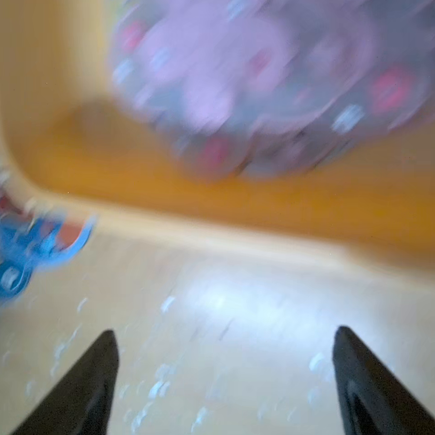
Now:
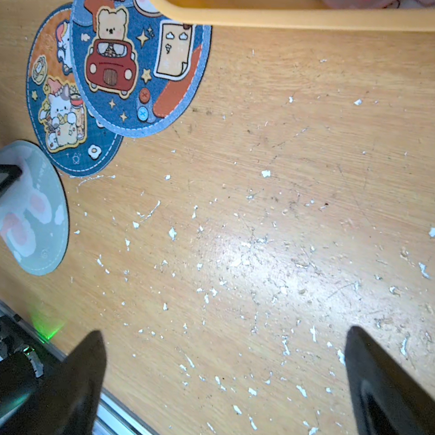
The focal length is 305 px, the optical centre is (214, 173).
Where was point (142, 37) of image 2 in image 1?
hidden
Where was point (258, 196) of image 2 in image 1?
[164, 325]
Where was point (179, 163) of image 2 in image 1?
[89, 291]
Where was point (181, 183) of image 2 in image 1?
[94, 311]
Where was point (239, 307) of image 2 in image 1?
[165, 433]
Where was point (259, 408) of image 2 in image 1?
out of view
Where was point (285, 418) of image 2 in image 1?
out of view
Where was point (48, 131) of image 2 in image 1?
out of view
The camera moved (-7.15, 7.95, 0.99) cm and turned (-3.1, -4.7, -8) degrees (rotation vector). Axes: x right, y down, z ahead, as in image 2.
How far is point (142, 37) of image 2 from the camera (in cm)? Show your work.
Same point in image 1: hidden, so can't triangulate
Depth ≈ 28.7 cm
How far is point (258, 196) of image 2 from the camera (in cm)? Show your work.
Same point in image 1: (164, 325)
Lens distortion: small, but non-square pixels can throw off triangulation
Depth ≈ 24.9 cm
